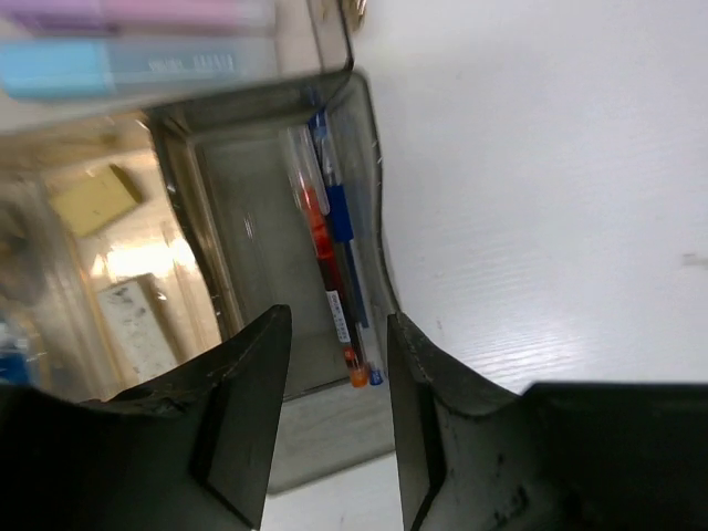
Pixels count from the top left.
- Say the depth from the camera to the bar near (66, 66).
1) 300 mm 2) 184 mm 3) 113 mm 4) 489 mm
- 2)
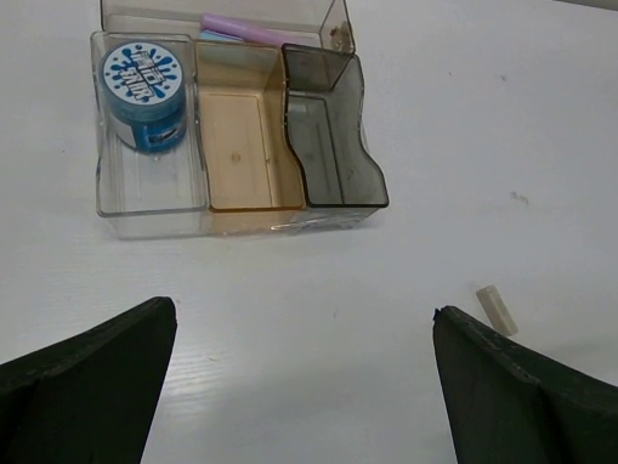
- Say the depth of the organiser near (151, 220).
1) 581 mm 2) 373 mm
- 2)
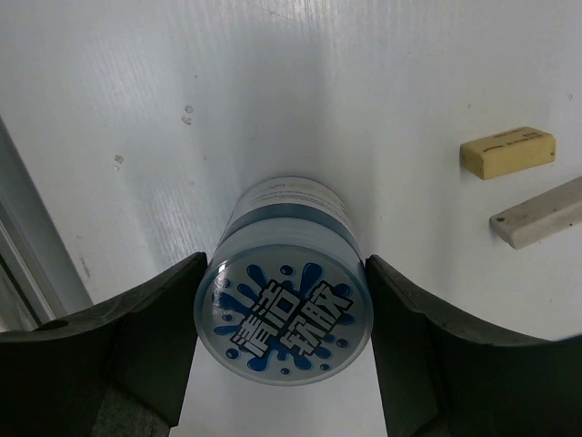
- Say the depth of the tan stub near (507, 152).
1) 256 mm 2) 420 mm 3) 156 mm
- 3)
